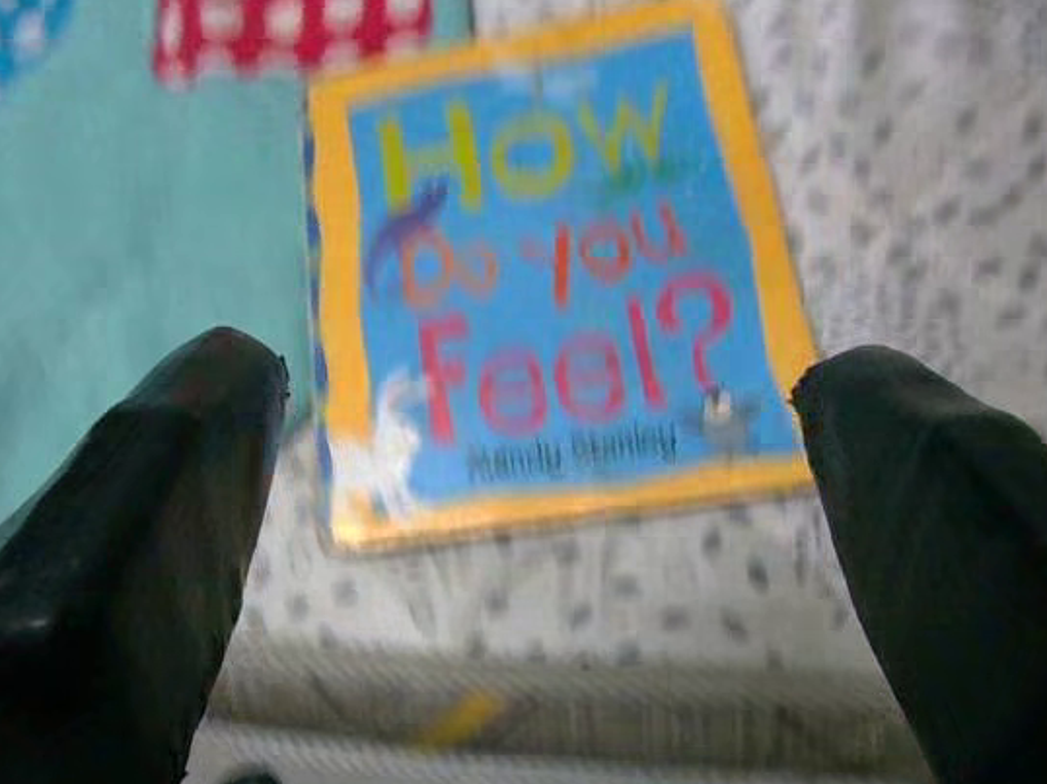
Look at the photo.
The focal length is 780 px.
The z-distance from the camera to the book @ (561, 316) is 27.8 cm.
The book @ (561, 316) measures 17.5 cm across.
